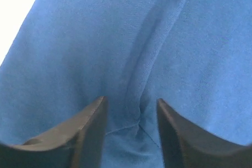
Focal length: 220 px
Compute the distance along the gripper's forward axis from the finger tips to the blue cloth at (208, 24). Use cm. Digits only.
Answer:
5.0
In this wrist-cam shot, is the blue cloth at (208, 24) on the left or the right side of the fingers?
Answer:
right
